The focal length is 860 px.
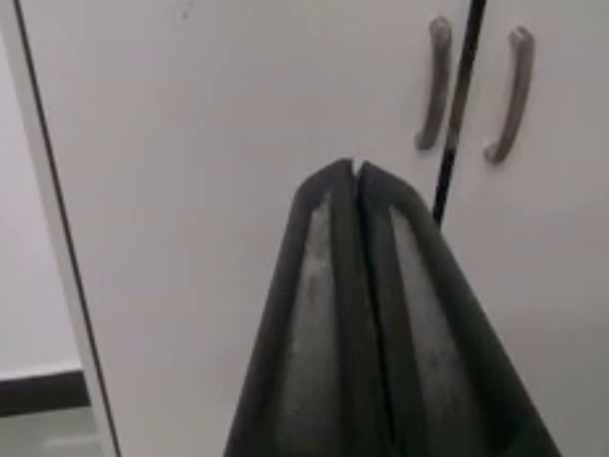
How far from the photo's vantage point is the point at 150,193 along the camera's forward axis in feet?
1.788

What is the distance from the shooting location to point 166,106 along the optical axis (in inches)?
19.71

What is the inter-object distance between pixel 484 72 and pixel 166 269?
251 millimetres

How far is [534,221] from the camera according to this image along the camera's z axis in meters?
0.650

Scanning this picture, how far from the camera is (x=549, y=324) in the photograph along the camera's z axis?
74.9cm

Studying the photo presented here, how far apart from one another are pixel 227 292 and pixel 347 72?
0.201 m

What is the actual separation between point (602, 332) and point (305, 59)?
0.424 m

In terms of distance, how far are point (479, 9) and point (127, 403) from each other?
413 millimetres

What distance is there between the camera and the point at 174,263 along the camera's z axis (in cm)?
59.6

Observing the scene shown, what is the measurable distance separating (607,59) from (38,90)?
13.91 inches

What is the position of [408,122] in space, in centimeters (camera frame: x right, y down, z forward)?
(6.7, -6.9, 55.7)

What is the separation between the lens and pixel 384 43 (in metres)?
0.508

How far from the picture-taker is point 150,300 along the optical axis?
0.617 m

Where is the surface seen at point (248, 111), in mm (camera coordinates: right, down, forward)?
(-35, -71, 519)

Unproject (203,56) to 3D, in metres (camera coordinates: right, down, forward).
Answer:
(-0.058, -0.098, 0.485)

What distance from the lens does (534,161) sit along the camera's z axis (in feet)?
1.984

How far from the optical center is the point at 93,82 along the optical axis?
0.476 metres

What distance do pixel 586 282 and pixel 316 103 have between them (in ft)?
1.042
